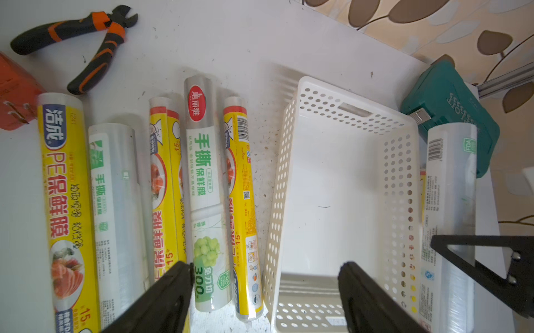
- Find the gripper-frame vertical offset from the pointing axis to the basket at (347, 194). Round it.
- 13 cm down
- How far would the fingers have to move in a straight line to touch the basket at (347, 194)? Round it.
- 32 cm
